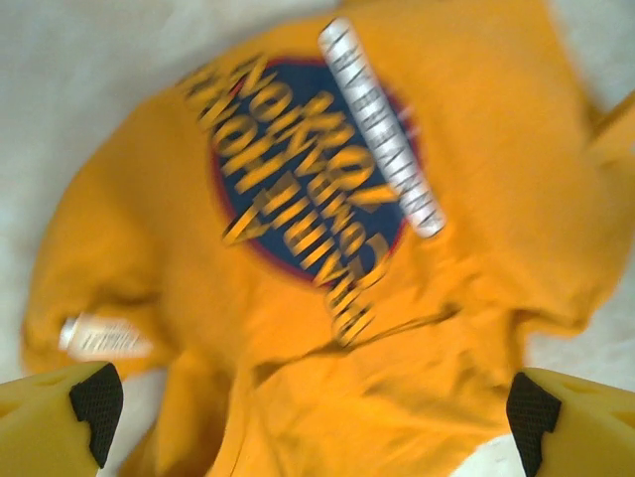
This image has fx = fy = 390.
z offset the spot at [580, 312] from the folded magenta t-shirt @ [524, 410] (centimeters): No folded magenta t-shirt in this image
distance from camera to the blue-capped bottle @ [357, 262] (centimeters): Not in the image
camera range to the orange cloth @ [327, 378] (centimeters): 25
